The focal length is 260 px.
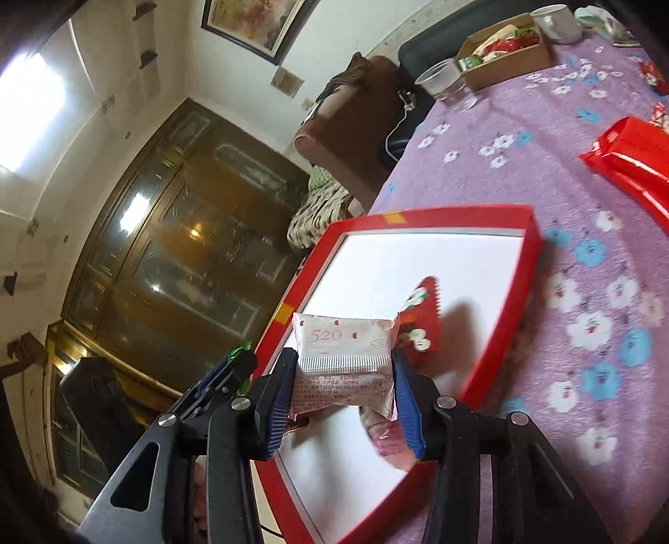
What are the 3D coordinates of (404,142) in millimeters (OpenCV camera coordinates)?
(306, -699, 1071)

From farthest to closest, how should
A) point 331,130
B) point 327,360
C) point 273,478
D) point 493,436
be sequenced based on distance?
point 331,130 → point 273,478 → point 327,360 → point 493,436

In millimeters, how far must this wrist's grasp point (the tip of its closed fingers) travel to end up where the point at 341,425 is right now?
83

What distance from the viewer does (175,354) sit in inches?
98.91

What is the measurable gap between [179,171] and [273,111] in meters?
1.301

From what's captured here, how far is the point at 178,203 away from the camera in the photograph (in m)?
2.435

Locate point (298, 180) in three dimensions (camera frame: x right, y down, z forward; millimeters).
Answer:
(-556, -1394, 3114)

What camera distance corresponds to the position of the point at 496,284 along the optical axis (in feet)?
0.459

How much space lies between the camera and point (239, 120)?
2.584m

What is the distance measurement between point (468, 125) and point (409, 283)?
23.1cm

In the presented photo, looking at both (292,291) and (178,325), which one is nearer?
(292,291)

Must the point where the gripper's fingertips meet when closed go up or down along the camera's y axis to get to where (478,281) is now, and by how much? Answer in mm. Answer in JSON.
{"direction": "up", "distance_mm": 41}

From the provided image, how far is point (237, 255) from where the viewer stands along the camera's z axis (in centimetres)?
283.3

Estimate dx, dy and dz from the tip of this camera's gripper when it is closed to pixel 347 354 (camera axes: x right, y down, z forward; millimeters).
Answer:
(2, -7, -19)

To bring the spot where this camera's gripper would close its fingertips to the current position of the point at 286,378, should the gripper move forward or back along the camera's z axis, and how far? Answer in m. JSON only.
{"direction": "back", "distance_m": 0.032}

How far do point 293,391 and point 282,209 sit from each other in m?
3.202

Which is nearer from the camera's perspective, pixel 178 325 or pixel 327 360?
pixel 327 360

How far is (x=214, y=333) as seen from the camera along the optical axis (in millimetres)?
2736

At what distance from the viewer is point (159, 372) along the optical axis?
2413mm

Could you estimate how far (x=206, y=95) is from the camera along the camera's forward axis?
7.369 feet

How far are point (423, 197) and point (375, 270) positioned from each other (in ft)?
0.320

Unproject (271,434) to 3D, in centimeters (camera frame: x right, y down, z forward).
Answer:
(-2.3, 4.8, 7.3)

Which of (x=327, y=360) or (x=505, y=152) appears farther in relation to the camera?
(x=505, y=152)

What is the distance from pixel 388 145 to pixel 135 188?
113.69 inches

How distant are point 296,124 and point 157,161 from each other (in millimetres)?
1749

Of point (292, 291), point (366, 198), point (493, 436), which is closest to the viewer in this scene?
point (493, 436)

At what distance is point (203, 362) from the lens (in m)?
2.678
